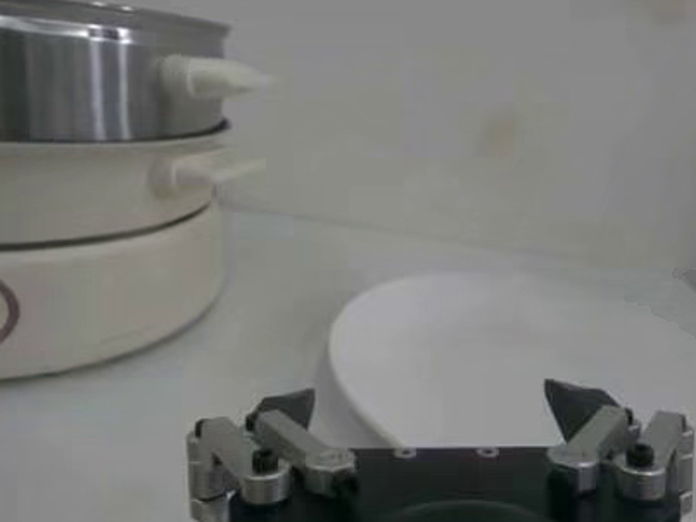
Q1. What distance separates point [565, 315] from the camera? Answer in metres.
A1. Roughly 0.489 metres.

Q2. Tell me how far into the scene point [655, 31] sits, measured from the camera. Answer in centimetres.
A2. Roughly 60.7 centimetres.

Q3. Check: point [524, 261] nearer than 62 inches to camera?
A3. Yes.

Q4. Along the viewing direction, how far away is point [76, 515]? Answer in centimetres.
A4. Roughly 27.7 centimetres.

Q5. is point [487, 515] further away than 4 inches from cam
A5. Yes.

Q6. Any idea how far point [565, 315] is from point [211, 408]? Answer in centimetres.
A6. Roughly 30.8 centimetres.

